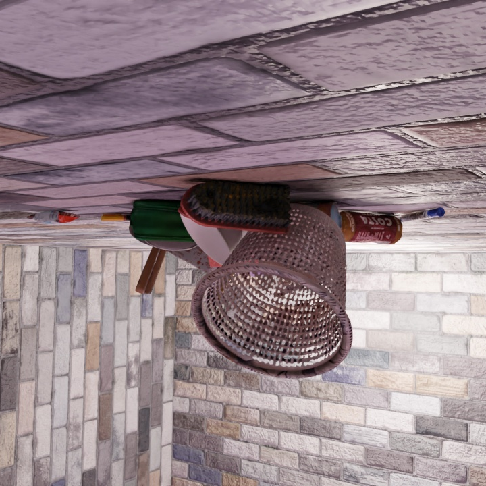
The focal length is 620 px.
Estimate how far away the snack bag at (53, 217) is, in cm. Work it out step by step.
Edges: (26, 217), (79, 217)
Real size ≈ 10.3 cm
Apparent size = 79 - 26 = 53 px
Depth = focal length × real size / apparent size = 620 × 10.3 / 53 = 120.5 cm
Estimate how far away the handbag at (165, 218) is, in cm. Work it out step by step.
Edges: (129, 230), (186, 231)
Real size ≈ 9.7 cm
Apparent size = √((186 - 129)² + (231 - 230)²) = 57 px
Depth = focal length × real size / apparent size = 620 × 9.7 / 57 = 105.5 cm
